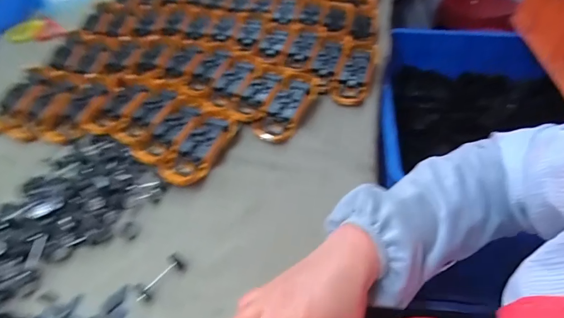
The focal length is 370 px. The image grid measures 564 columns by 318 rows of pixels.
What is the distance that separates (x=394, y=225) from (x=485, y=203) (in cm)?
8.9

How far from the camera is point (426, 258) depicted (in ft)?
1.070

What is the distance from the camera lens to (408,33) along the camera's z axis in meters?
0.796

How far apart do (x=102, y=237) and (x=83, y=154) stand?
0.500 feet

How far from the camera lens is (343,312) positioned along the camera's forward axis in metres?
0.291

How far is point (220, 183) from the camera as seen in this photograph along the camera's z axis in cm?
47.7

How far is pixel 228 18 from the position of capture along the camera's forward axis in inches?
30.58

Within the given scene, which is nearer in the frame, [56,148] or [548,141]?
[548,141]

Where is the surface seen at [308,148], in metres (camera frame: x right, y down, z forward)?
(0.038, -0.015, 0.523)

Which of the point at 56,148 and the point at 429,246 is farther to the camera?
the point at 56,148

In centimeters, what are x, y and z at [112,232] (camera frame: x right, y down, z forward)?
(-19.6, 8.6, 42.6)

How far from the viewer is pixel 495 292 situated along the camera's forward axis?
0.689 m

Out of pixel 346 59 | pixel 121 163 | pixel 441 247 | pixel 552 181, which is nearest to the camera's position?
pixel 552 181

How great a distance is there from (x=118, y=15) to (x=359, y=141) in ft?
2.093

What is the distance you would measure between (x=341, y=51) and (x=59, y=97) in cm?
46.1

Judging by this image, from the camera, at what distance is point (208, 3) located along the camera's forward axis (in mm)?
834

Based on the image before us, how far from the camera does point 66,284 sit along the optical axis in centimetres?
39.6

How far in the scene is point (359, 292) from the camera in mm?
297

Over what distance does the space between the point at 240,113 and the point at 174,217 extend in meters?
0.191

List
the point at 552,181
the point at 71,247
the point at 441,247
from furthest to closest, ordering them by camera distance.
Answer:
1. the point at 71,247
2. the point at 441,247
3. the point at 552,181

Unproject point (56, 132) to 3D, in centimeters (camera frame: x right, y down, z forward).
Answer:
(-33.5, -3.9, 54.4)

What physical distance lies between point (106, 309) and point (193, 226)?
0.391 feet

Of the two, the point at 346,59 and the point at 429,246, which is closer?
the point at 429,246
